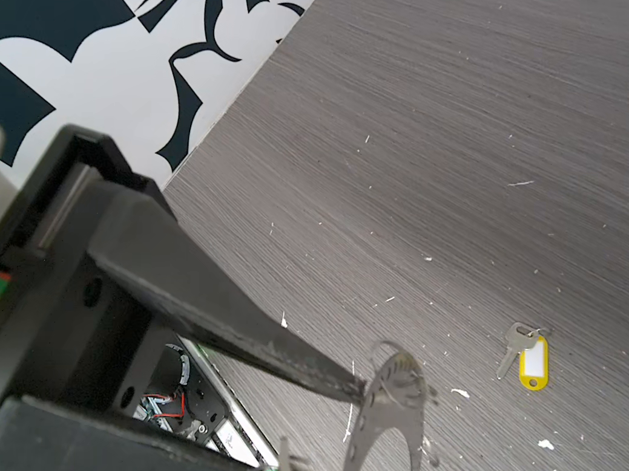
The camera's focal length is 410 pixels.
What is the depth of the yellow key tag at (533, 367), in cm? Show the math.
Physical size ~ 3.8 cm
Edge pixels: (533, 346), (533, 390)
Size in pixels = 390 - 346 = 44 px
Distance = focal length * physical size / size in pixels = 410 * 3.8 / 44 = 35.4 cm
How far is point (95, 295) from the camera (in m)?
0.114
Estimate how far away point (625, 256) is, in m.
0.365
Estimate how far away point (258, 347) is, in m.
0.109
